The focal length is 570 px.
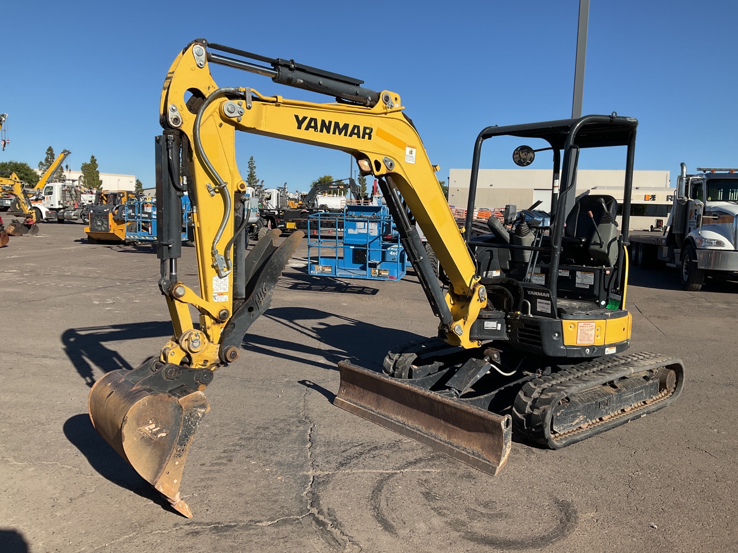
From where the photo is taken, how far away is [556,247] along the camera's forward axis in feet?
17.7

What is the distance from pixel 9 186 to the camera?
46.2 m

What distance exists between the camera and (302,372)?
726 centimetres

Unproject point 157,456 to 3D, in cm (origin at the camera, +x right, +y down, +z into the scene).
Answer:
(-142, 121, 384)

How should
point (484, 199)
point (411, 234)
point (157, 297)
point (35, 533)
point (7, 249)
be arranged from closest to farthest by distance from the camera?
1. point (35, 533)
2. point (411, 234)
3. point (157, 297)
4. point (7, 249)
5. point (484, 199)

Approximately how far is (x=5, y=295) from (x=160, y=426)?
32.7 ft

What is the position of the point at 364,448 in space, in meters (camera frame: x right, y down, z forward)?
(-0.04, 1.50, 5.00)

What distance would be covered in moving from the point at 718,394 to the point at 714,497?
113 inches

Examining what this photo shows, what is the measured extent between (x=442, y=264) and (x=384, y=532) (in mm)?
2687

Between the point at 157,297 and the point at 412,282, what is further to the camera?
the point at 412,282

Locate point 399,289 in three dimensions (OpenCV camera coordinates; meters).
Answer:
(0.77, 0.34, 14.73)

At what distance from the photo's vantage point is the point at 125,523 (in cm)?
377

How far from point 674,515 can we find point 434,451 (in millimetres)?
1849

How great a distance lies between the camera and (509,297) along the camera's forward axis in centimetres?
583

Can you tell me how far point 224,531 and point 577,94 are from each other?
9.93 metres

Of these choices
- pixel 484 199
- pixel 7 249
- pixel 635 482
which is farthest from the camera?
pixel 484 199

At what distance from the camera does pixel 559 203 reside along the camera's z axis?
17.9 feet

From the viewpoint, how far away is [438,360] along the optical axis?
654 centimetres

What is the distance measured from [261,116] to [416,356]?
122 inches

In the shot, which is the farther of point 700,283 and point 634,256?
point 634,256

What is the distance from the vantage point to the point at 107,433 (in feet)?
13.0

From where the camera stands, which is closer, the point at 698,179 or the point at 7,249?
the point at 698,179

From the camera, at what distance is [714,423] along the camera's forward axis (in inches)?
229
